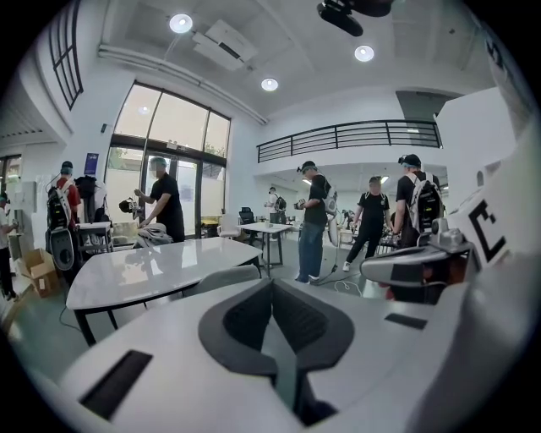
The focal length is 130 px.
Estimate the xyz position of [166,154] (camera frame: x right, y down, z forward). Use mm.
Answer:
(-2866, -1732, 2744)

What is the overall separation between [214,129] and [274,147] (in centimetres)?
235.2

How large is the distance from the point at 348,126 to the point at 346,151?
39.00 inches

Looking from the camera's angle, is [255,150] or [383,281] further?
[255,150]

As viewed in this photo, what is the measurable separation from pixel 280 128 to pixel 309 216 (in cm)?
454.3

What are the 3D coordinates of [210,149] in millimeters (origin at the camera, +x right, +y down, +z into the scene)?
(-2049, -2322, 3844)

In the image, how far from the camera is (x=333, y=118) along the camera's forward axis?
3384 mm

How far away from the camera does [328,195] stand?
164.7 cm

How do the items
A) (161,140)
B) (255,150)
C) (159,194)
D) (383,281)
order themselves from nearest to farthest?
(383,281), (159,194), (161,140), (255,150)

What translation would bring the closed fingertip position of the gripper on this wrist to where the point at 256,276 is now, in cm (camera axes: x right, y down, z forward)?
(-8.5, 27.3, 54.3)

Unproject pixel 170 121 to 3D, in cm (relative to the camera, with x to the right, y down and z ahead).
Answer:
(-289.3, -276.0, 258.8)

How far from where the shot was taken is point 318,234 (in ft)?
5.539

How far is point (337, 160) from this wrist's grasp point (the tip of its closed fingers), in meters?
4.119

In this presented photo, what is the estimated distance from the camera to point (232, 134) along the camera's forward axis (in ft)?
13.623

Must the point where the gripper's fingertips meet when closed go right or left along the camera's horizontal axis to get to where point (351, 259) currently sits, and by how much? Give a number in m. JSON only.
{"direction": "right", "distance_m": 1.489}

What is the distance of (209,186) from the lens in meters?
4.022

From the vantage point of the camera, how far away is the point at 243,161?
464.2cm

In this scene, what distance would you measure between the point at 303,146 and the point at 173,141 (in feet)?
13.406

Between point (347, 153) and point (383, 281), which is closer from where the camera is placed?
point (383, 281)

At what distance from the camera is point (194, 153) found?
3362 mm

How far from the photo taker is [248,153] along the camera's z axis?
4811mm

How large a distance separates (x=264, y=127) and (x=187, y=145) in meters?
3.448

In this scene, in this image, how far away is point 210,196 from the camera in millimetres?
4100

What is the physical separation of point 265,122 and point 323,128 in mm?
2706

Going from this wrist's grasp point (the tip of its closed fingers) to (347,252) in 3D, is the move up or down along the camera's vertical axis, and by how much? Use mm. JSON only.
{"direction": "down", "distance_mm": 902}

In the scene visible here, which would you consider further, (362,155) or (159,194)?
(362,155)

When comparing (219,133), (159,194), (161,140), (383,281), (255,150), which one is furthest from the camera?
(255,150)
